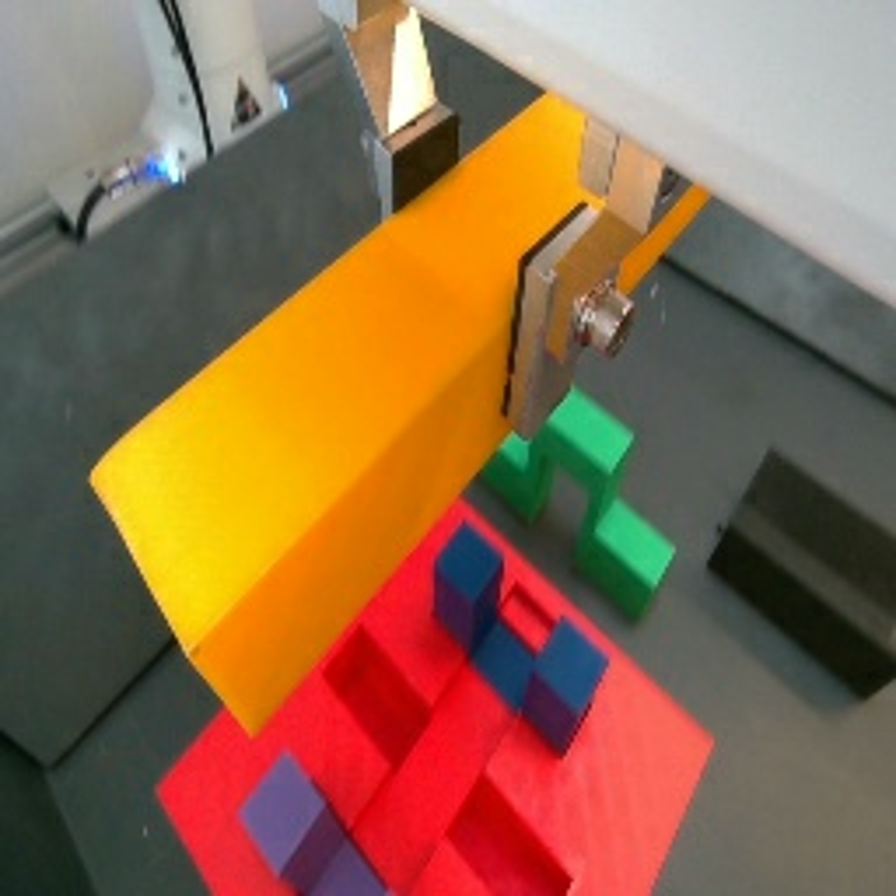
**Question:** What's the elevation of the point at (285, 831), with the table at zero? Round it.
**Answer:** approx. 11 centimetres

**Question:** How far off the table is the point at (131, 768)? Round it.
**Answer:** approx. 0 centimetres

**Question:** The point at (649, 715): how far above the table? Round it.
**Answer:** approx. 5 centimetres

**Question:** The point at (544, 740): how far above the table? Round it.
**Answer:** approx. 6 centimetres

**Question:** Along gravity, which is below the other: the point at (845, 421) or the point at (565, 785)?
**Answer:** the point at (845, 421)

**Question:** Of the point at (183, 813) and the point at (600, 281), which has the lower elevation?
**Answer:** the point at (183, 813)

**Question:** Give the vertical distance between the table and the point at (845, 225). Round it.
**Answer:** approx. 36 centimetres

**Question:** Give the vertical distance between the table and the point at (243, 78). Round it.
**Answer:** approx. 13 centimetres

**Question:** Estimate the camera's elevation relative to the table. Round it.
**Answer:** approx. 39 centimetres

